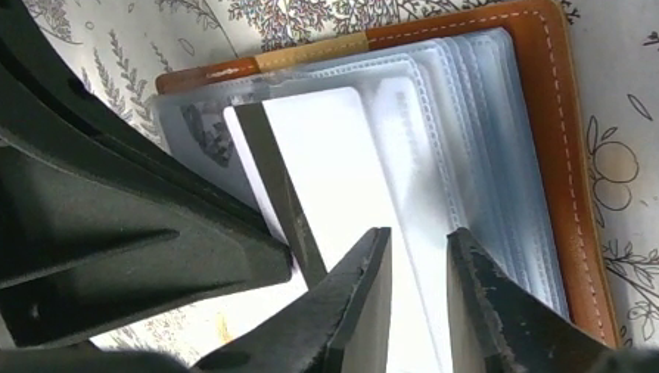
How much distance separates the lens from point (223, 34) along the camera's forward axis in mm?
212

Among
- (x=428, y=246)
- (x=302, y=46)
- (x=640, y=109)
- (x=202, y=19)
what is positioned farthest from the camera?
(x=202, y=19)

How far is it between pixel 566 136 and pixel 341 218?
72 millimetres

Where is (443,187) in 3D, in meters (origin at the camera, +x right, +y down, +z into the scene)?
(0.026, 0.000, 0.146)

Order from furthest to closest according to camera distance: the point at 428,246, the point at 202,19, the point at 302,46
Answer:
1. the point at 202,19
2. the point at 302,46
3. the point at 428,246

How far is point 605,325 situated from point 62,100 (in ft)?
0.514

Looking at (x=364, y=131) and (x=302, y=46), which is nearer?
(x=364, y=131)

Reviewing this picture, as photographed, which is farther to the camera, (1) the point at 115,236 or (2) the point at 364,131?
(1) the point at 115,236

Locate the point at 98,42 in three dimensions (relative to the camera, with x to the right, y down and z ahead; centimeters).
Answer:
(-9.3, -5.9, 27.4)

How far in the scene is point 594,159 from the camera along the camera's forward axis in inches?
5.29

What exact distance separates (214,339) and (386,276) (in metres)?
0.180

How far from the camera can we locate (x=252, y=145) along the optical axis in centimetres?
19.5

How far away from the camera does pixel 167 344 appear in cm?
34.2

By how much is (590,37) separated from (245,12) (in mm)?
112

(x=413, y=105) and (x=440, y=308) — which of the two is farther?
(x=440, y=308)

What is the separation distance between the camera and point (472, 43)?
13.1 centimetres

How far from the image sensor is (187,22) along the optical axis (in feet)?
0.736

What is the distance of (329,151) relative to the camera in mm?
173

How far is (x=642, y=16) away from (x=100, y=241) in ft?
0.511

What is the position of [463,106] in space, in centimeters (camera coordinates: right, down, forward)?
(2.9, -1.7, 13.5)

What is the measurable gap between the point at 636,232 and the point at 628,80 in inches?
1.36

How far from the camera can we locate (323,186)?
0.182m

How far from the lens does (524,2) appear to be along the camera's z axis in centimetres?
12.9
